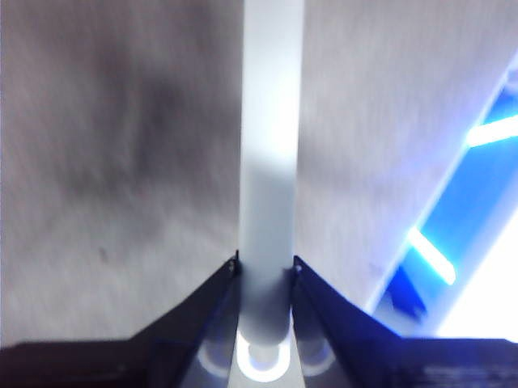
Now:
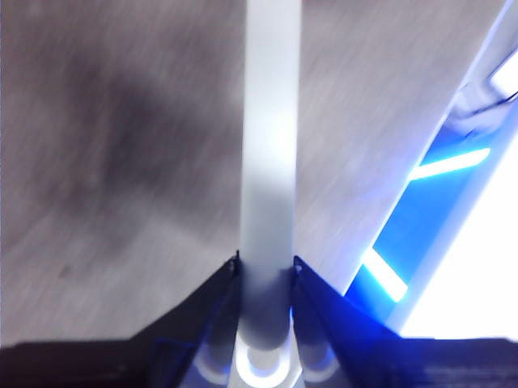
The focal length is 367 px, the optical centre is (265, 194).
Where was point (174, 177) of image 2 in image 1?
[206, 155]
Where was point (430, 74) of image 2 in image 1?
[489, 26]
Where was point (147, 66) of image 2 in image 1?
[173, 37]
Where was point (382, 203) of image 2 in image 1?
[433, 174]
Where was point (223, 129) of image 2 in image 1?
hidden
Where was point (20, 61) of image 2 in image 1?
[44, 40]
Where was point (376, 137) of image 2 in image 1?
[426, 100]
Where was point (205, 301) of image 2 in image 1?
on the gripper
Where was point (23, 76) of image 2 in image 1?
[48, 56]
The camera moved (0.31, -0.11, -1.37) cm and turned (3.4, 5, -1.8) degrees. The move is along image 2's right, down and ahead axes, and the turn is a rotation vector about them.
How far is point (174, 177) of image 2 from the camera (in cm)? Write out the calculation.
In image 1: (206, 155)
Lens distortion: small
Without the rotation = (206, 155) rotated by (-3.4, -5, 1.8) degrees = (174, 174)
Shift in y = 174 - 177 = -3 px, too small to triangulate
Estimated depth ≈ 21.6 cm
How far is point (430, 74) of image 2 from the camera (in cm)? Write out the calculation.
In image 1: (489, 26)
Lens distortion: small
Without the rotation = (489, 26) rotated by (-3.4, -5, 1.8) degrees = (447, 65)
Shift in x = 447 - 430 = 17 px
Pixels from centre = 447 - 265 = 182 px
Depth = (focal length * move right - pixels from centre * move ahead) / shift = (367 * 0.31 - 182 * (-1.37)) / 17 = (113.77 - (-249.34)) / 17 = 363.11 / 17 = 21.4 cm
